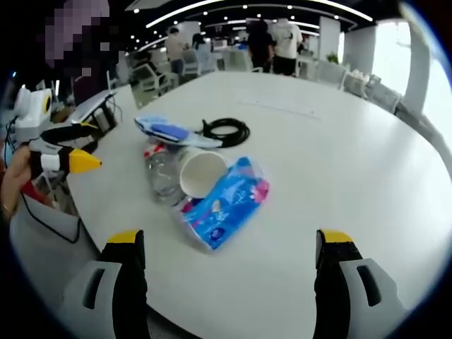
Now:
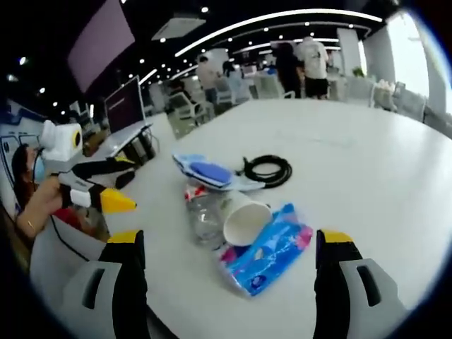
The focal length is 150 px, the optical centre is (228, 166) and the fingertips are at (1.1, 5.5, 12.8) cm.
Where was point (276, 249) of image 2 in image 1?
[233, 201]
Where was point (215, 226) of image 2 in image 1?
[173, 180]
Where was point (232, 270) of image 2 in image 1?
[190, 219]
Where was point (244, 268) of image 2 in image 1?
[202, 220]
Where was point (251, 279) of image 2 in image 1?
[210, 231]
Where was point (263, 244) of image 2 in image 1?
[220, 195]
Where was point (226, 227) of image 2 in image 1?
[182, 178]
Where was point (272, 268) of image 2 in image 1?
[231, 221]
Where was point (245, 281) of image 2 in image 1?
[204, 233]
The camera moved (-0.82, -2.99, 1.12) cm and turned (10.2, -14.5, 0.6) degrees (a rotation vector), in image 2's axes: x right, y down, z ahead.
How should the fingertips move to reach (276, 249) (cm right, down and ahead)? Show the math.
In image 1: (233, 201)
Lens distortion: too large to triangulate
Estimated depth ≈ 17.1 cm
Right of the camera ≈ 6.3 cm
Down from the camera ≈ 11.1 cm
From the fingertips = (right, down, depth) - fingertips = (6.3, 11.1, 17.1) - (1.1, 5.5, 12.8) = (5.2, 5.6, 4.3) cm
If I closed now, would that point be between the fingertips? no
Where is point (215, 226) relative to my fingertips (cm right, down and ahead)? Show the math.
In image 1: (173, 180)
Lens distortion: too large to triangulate
Estimated depth ≈ 21.8 cm
Right of the camera ≈ -2.0 cm
Down from the camera ≈ 9.2 cm
From the fingertips = (right, down, depth) - fingertips = (-2.0, 9.2, 21.8) - (1.1, 5.5, 12.8) = (-3.1, 3.7, 9.0) cm
If I closed now, would that point be between the fingertips? no
